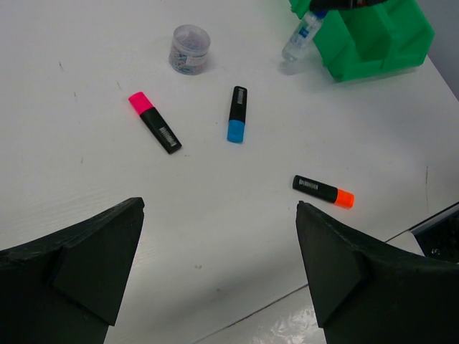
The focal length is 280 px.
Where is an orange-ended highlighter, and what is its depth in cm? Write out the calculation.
Pixel: (333, 195)
Edge pixels: (293, 180), (353, 202)
Apparent size = sqrt((353 - 293)**2 + (202 - 180)**2) = 64 px
Physical size ~ 10.6 cm
Depth = focal length * physical size / apparent size = 280 * 10.6 / 64 = 46.4 cm
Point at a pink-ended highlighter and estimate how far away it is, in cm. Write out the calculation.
Pixel: (142, 105)
Edge pixels: (134, 93), (175, 150)
Apparent size = sqrt((175 - 134)**2 + (150 - 93)**2) = 70 px
Physical size ~ 10.6 cm
Depth = focal length * physical size / apparent size = 280 * 10.6 / 70 = 42.4 cm
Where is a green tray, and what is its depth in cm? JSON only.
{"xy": [386, 37], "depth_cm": 54.9}
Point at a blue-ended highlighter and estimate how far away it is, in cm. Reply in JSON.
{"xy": [237, 123], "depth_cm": 44.8}
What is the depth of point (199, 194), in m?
0.407
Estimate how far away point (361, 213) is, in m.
0.472
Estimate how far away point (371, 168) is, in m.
0.513
